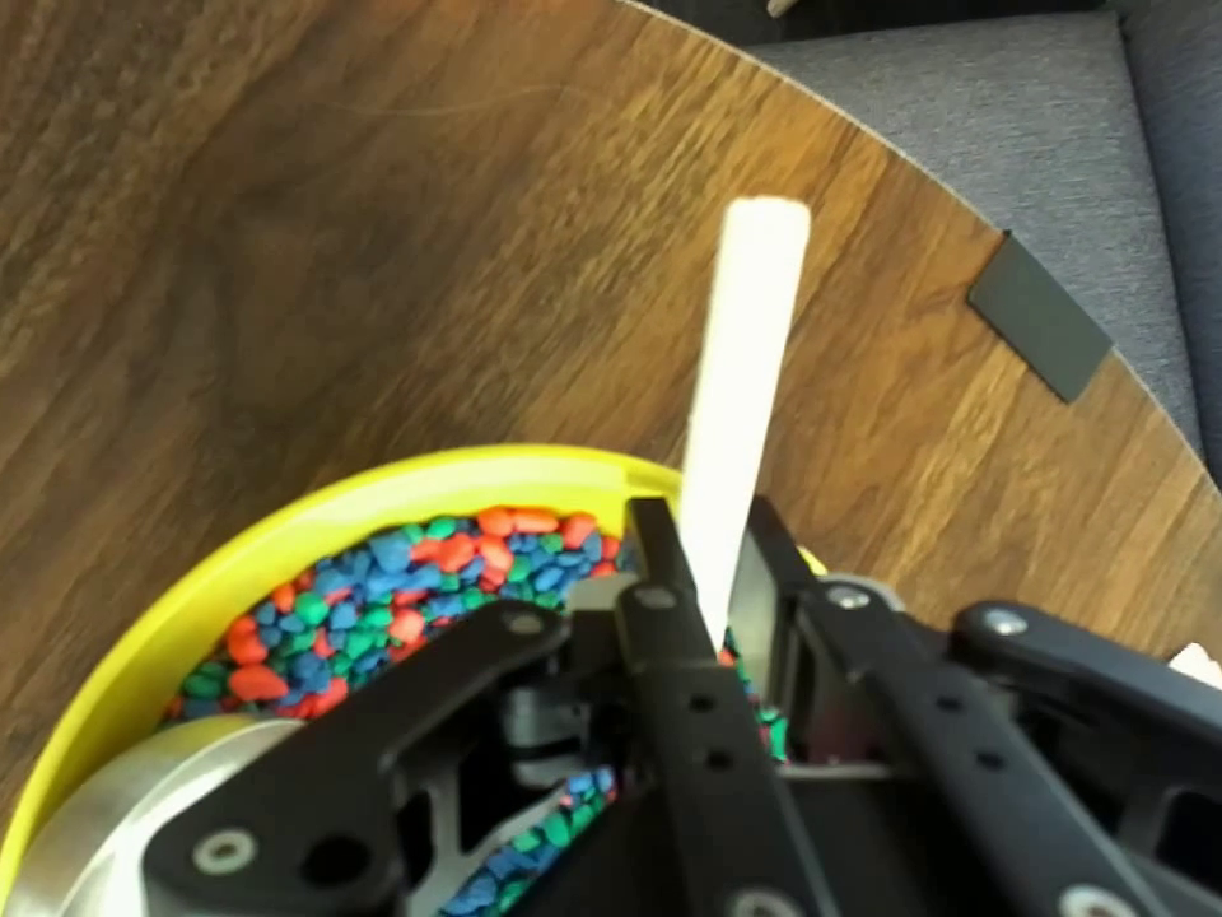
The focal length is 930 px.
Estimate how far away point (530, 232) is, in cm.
23.5
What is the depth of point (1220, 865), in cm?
9.8
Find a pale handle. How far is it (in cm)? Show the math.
Pixel: (747, 357)
Opposite edges: (691, 410), (768, 425)
Apparent size = √((768 − 691)² + (425 − 410)²) = 78 px
Physical size ≈ 1.2 cm
Distance from the camera = focal length × physical size ÷ apparent size = 930 × 1.2 ÷ 78 = 14.3 cm
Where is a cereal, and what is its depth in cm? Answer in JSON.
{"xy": [418, 573], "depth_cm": 18.6}
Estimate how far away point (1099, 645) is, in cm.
11.7
